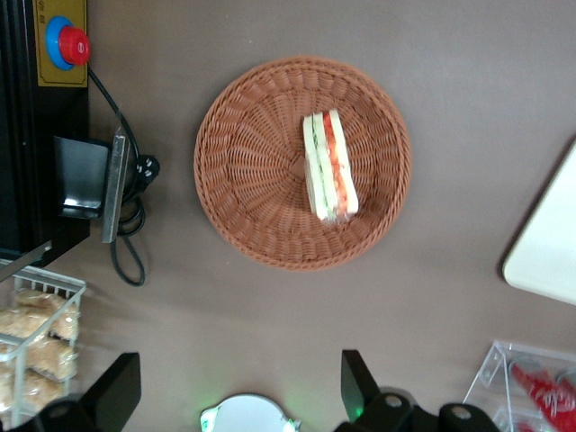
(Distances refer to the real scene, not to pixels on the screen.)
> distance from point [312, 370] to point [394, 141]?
Approximately 44.4cm.
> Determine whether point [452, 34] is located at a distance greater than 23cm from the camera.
yes
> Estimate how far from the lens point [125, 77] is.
About 48.8cm from the camera.
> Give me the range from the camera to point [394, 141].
Approximately 46.0cm.
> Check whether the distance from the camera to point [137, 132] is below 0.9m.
yes
